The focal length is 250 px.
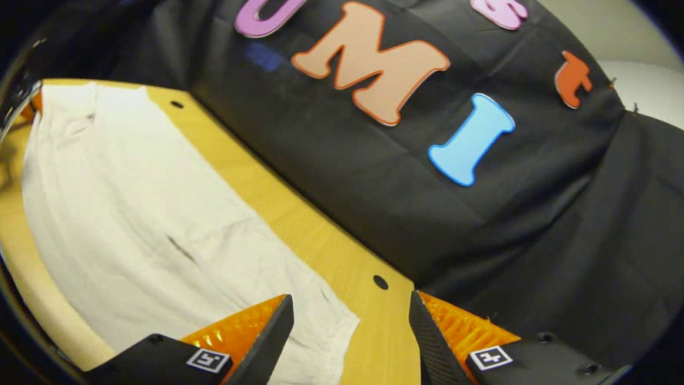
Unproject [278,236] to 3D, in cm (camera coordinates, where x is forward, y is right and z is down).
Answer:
(49.8, -13.4, 10.4)

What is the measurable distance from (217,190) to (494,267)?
0.895 meters

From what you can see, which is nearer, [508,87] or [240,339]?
[240,339]

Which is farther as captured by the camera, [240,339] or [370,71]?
[370,71]

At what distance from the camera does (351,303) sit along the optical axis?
453mm

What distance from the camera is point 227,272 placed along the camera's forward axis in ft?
0.993

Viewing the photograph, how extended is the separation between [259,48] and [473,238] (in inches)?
37.67

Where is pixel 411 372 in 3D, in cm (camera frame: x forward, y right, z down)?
(33.3, 12.7, 38.9)

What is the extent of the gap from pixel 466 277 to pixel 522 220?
0.976 feet

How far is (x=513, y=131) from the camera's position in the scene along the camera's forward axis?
584 mm

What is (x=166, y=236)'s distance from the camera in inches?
10.52

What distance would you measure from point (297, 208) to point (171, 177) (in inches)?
14.07

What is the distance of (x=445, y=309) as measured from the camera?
11.8cm

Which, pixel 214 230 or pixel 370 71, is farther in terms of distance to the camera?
pixel 370 71

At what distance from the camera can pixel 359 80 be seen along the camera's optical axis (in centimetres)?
59.9

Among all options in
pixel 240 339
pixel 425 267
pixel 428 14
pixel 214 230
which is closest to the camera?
pixel 240 339

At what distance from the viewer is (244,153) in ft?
2.383

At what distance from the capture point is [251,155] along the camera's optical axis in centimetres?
74.6

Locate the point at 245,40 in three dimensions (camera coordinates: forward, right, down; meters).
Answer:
(0.597, -0.314, -0.549)

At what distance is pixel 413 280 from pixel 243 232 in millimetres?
611

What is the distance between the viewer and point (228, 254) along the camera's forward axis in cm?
33.4

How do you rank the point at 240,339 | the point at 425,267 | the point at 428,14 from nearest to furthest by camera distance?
the point at 240,339 → the point at 428,14 → the point at 425,267

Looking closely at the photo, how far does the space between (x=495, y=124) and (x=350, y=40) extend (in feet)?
1.613
